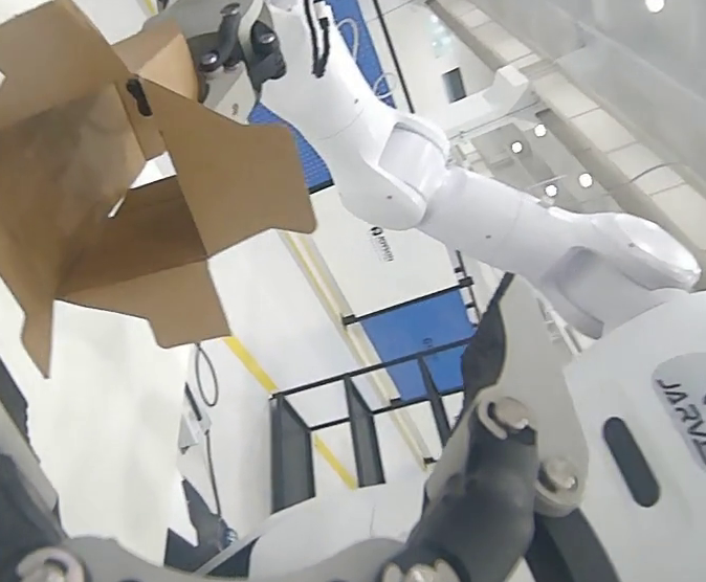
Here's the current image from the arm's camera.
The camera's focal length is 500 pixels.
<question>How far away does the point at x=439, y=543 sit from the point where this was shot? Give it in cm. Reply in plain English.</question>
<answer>In this image, the depth of the point at x=439, y=543 is roughly 7.0 cm.</answer>
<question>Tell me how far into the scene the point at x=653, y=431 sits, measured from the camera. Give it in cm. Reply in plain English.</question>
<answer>The point at x=653, y=431 sits 41.4 cm from the camera.</answer>
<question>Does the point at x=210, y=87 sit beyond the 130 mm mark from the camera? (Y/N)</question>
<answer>Y</answer>
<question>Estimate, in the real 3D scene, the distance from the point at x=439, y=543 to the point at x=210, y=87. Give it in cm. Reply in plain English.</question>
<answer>The distance separating the point at x=439, y=543 and the point at x=210, y=87 is roughly 21.0 cm.</answer>
